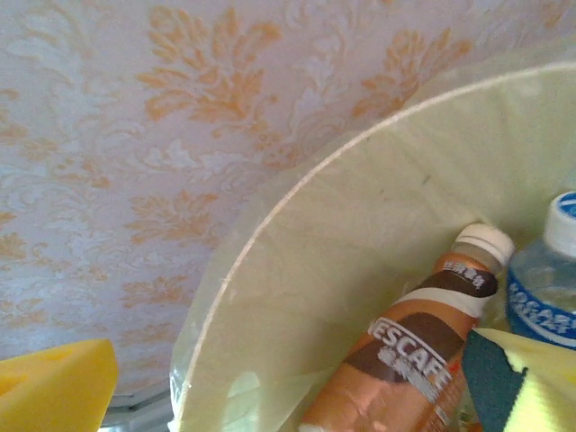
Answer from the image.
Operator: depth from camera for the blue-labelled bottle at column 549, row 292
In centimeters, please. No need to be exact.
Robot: 18
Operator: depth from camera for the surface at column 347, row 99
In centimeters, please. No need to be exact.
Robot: 17
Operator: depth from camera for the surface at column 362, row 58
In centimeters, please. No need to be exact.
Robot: 15
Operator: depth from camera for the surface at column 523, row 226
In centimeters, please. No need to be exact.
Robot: 19
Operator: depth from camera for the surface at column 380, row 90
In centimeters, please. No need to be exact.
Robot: 17
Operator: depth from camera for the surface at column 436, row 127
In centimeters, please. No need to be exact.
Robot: 14
